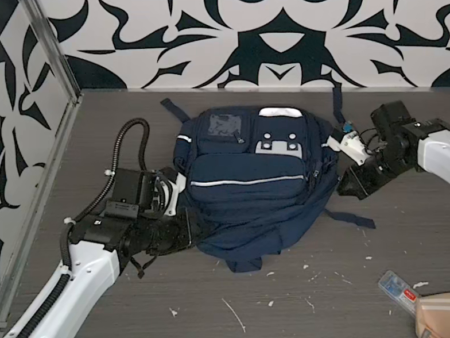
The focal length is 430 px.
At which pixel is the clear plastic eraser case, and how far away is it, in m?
(387, 284), 0.875 m
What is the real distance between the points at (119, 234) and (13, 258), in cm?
56.6
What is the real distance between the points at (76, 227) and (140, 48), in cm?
72.5
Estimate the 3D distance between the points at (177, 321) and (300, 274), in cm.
26.1
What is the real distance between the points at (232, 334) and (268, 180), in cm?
30.4
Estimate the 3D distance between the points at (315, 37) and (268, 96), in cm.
21.2
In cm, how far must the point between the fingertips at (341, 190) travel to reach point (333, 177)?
4.2
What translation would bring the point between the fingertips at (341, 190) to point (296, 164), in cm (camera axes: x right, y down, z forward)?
-9.3, -5.3, 3.1
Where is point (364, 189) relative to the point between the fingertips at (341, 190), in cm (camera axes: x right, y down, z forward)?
2.3, -1.5, -10.9
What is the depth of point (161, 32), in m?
1.14
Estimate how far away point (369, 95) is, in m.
1.25
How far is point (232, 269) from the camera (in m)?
0.83
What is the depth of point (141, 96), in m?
1.27
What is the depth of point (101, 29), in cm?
113.4
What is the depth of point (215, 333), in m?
0.83
